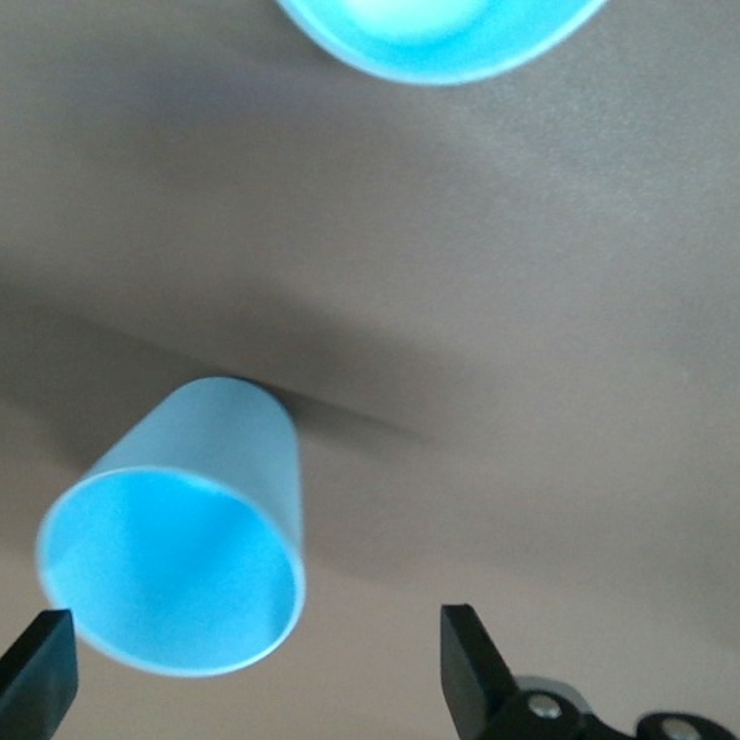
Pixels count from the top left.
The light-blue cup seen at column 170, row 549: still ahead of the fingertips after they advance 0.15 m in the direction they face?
No.
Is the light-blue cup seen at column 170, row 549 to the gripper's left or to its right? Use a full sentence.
With the gripper as reference, the light-blue cup seen at column 170, row 549 sits to the left.
